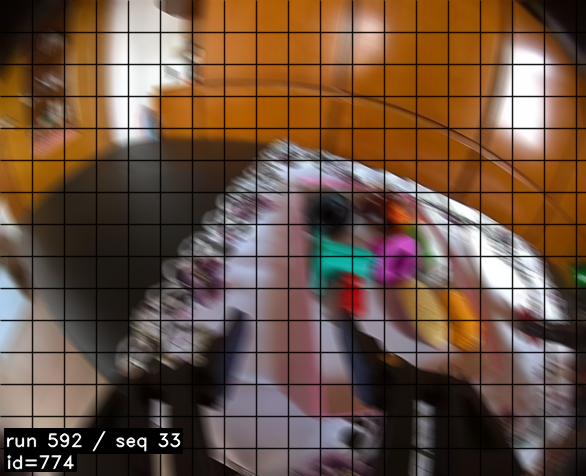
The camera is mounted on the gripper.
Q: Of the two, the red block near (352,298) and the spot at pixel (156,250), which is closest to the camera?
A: the red block near (352,298)
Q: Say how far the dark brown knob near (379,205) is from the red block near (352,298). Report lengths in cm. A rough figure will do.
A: 15 centimetres
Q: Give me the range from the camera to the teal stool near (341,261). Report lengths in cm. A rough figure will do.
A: 21 centimetres
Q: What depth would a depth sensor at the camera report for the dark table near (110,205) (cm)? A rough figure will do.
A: 31 centimetres
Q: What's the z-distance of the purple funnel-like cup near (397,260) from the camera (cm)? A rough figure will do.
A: 22 centimetres
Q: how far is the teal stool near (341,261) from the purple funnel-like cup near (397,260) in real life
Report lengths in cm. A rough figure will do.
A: 7 centimetres
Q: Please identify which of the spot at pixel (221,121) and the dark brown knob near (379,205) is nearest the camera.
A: the dark brown knob near (379,205)
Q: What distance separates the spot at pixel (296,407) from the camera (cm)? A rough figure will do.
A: 14 centimetres
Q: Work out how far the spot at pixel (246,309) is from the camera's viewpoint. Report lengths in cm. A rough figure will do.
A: 20 centimetres
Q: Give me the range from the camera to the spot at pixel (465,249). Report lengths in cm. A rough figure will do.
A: 31 centimetres
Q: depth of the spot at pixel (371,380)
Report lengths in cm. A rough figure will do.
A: 7 centimetres
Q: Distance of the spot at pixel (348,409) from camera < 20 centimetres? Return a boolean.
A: true
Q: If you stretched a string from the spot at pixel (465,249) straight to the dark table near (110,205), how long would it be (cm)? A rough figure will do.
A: 64 centimetres
